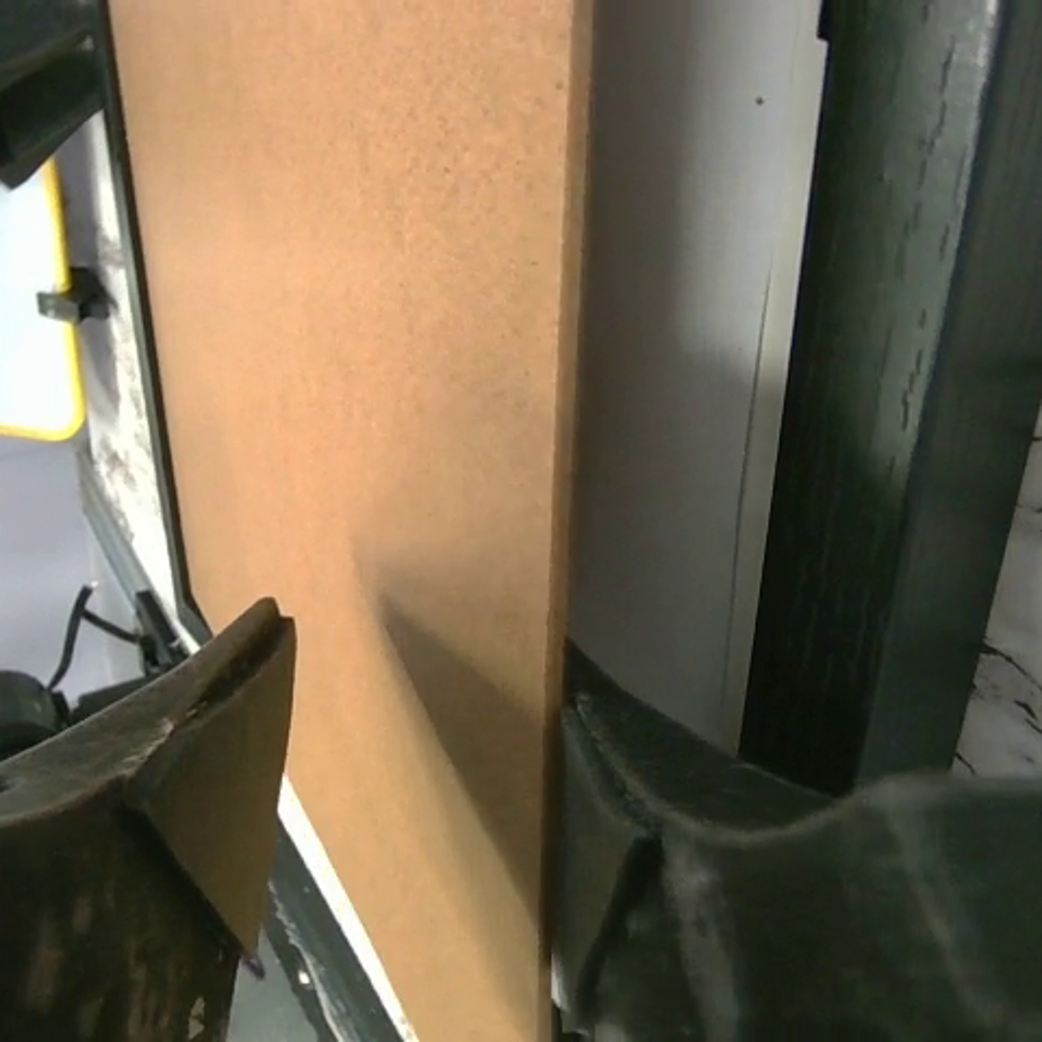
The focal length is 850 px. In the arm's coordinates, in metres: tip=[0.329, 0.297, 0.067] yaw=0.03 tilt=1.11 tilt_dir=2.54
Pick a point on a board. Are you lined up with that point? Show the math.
Board: at (361, 168)
Spot straight below the gripper: (409, 637)
Offset right in the picture ≈ -0.011 m
Offset up in the picture ≈ 0.077 m
Picture right, in the arm's axes = (cos(yaw), sin(yaw)) = (cos(0.03), sin(0.03)) = (1.000, 0.030)
Picture up, in the arm's axes = (-sin(yaw), cos(yaw)) = (-0.030, 1.000)
Move = offset right * picture right + offset up * picture up = -0.011 * (1.000, 0.030) + 0.077 * (-0.030, 1.000) = (-0.013, 0.077) m
Target = tip + move = (0.329, 0.297) + (-0.013, 0.077) = (0.316, 0.374) m
Distance to move = sqrt((-0.013)^2 + 0.077^2) = 0.078 m
Lined up (within 0.02 m)? 0.078 >= 0.02, so no
